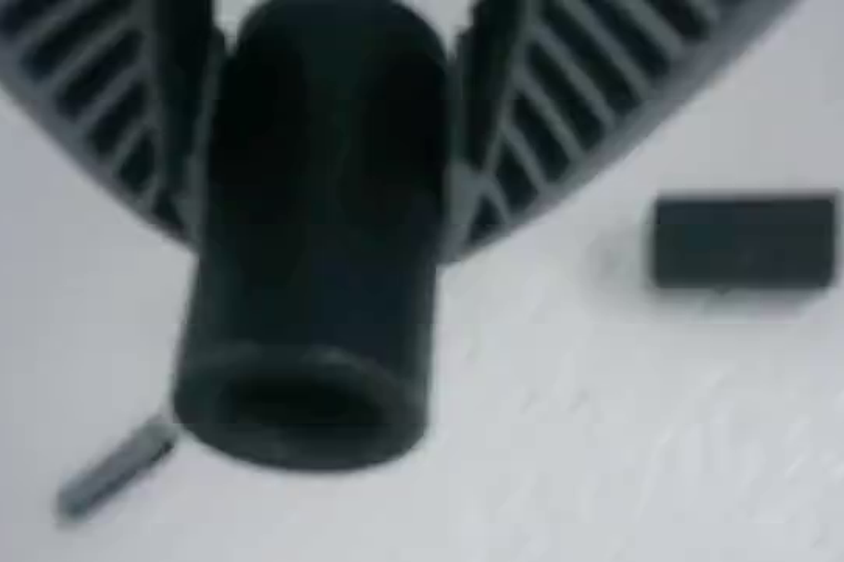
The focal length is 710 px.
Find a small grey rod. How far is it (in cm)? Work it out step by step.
Position in the image: (114, 470)
Endpoints: (104, 454), (129, 485)
Apparent size = √((129 − 104)² + (485 − 454)²) = 40 px
Real size ≈ 1.4 cm
Distance from the camera = focal length × real size / apparent size = 710 × 1.4 / 40 = 24.8 cm
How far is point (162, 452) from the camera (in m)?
0.26
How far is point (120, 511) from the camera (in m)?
0.26
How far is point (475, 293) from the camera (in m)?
0.27
